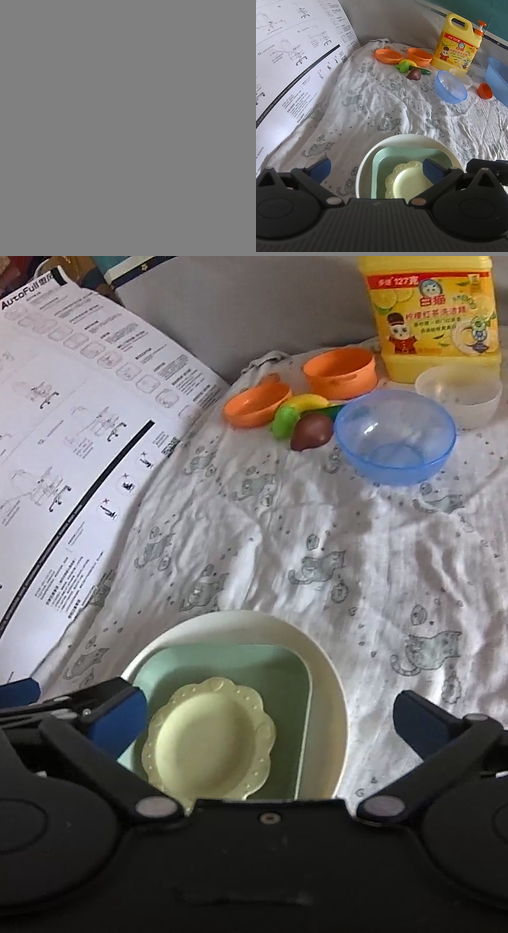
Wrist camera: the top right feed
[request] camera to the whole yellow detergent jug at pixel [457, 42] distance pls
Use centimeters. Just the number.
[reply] 39.2
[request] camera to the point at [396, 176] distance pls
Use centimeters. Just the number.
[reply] 21.5
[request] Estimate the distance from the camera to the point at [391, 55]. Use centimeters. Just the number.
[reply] 47.0
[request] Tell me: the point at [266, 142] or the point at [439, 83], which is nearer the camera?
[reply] point at [266, 142]
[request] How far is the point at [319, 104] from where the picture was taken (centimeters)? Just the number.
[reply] 33.0
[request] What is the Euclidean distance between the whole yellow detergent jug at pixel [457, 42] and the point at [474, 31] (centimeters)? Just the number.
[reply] 9.6
